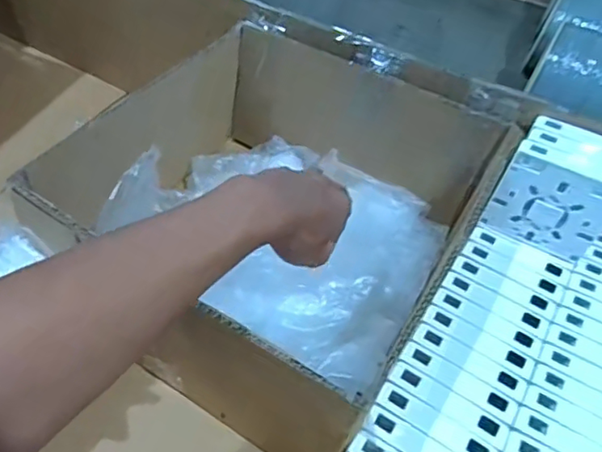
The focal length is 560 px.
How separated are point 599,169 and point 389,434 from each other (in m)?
0.267

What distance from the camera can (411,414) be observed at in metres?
0.407

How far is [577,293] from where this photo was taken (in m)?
0.506

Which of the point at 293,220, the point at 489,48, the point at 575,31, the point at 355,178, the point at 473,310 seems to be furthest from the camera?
the point at 489,48

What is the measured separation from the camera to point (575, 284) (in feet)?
1.682

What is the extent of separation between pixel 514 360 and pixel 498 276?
0.080 m

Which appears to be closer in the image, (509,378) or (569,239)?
(509,378)

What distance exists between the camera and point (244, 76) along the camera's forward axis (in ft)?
2.093

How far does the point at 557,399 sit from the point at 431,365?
0.089 metres

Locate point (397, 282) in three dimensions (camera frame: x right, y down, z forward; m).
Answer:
(0.086, 0.052, 0.529)

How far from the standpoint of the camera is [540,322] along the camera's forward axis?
0.477 meters

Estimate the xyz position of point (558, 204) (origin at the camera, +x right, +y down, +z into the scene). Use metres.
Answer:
(0.209, -0.018, 0.496)

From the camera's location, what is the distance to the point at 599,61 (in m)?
1.968

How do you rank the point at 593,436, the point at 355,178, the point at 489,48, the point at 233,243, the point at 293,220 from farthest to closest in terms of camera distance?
the point at 489,48 > the point at 355,178 > the point at 593,436 > the point at 293,220 > the point at 233,243

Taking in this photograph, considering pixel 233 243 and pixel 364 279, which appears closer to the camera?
pixel 233 243

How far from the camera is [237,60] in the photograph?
0.618 meters

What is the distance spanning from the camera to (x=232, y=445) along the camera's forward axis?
0.450 metres

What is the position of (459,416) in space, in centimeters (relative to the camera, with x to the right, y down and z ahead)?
(10.8, 13.3, 41.2)

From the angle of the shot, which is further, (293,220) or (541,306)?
(541,306)

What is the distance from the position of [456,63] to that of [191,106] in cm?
202.7

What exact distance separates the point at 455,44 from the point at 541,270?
2.237 metres

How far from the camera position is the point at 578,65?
199.2cm

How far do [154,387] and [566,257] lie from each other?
376 millimetres
